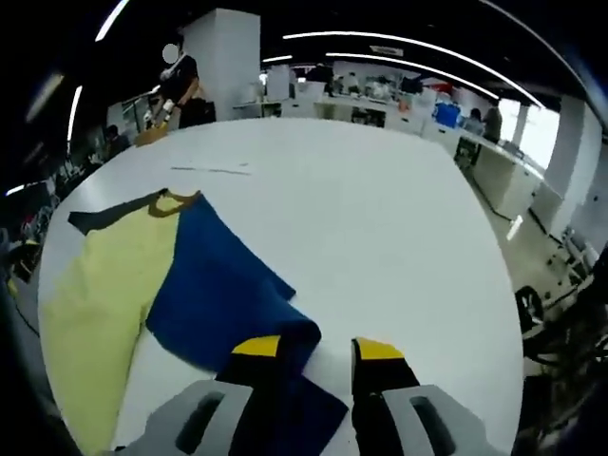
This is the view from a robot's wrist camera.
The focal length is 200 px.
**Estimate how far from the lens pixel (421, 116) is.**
About 1572 mm

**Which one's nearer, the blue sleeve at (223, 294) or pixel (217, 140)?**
The blue sleeve at (223, 294)

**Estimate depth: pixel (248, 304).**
About 157 mm

